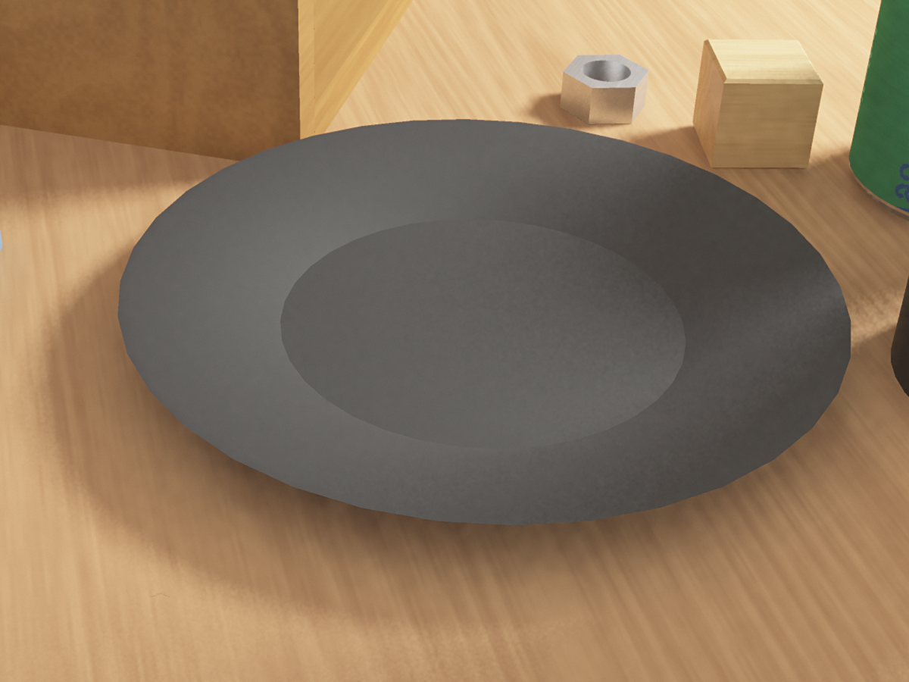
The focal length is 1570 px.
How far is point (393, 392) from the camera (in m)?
0.39
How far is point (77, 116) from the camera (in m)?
0.50
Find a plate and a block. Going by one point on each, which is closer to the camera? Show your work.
Plate: at (484, 321), depth: about 42.0 cm
Block: at (757, 104), depth: about 49.1 cm
Comparison: 42.0 < 49.1
Closer to the camera: plate
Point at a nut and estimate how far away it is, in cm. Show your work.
Position in the image: (604, 89)
Edge pixels: (562, 85), (645, 93)
Size in the image = sqrt((645 - 562)^2 + (93 - 85)^2) = 83 px
Physical size: about 2.8 cm
Distance from the camera = focal length * physical size / size in the image = 1570 * 2.8 / 83 = 53.0 cm
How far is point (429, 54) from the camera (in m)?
0.57
